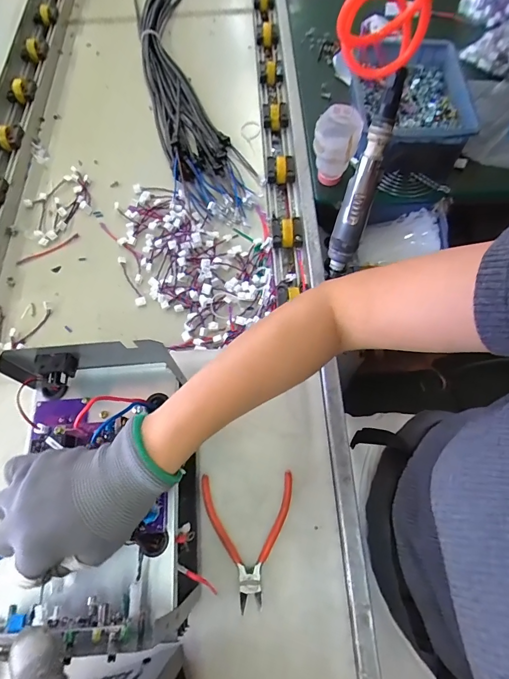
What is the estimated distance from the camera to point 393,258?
26.22 inches

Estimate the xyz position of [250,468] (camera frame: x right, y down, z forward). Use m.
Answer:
(-0.005, 0.163, 0.474)

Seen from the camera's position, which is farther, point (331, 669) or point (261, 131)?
point (261, 131)

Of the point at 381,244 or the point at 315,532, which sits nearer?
the point at 315,532

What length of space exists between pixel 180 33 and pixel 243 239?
76.0 cm

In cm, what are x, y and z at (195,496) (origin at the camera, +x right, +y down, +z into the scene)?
(-7.2, 19.3, 46.0)

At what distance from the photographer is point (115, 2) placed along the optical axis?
1044 millimetres

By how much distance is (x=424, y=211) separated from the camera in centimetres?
65.5

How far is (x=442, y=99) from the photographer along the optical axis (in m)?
0.641

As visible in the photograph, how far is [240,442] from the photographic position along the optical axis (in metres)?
0.486

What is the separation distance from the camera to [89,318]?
65.4cm

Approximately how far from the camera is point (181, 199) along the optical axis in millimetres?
729

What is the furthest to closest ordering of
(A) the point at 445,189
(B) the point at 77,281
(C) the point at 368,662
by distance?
(B) the point at 77,281, (A) the point at 445,189, (C) the point at 368,662

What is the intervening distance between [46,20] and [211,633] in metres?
1.321

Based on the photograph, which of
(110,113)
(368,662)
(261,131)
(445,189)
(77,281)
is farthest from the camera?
(110,113)

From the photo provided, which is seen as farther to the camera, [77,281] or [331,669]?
[77,281]

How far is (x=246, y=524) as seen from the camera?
0.448m

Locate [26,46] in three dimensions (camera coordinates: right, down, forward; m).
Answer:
(-0.528, -0.679, 0.865)

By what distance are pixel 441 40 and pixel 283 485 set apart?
29.81 inches

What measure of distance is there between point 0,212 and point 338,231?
0.631 meters

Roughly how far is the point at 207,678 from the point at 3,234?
764 millimetres

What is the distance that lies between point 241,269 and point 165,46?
684 millimetres

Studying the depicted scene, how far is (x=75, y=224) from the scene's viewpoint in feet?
2.378
